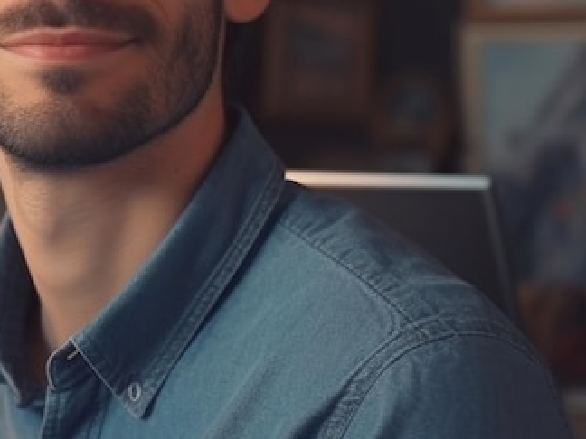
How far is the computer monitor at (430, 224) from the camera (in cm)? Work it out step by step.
Opposite edges: (288, 171), (520, 316)
True size ≈ 28.2 cm
Apparent size = √((520 − 288)² + (316 − 171)²) = 274 px
Focal length ≈ 1640 px
Distance = focal length × true size / apparent size = 1640 × 28.2 / 274 = 168.8 cm
